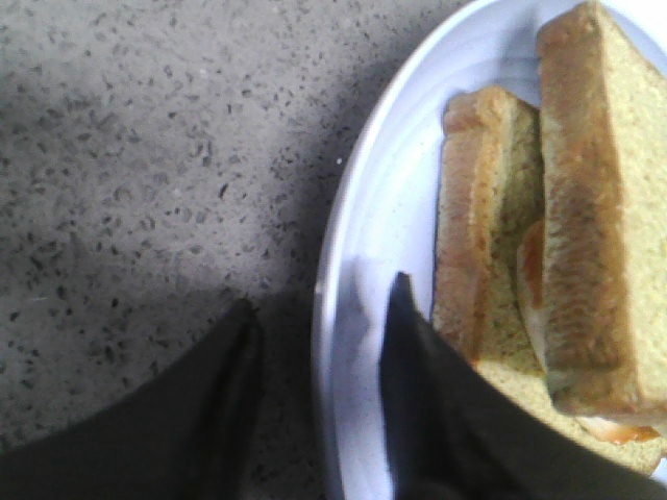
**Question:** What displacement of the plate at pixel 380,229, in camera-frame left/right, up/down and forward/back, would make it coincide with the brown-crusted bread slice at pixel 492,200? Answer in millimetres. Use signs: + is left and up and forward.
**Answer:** [-32, 8, 0]

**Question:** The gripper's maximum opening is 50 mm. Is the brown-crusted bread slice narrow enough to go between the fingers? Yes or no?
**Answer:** Yes.

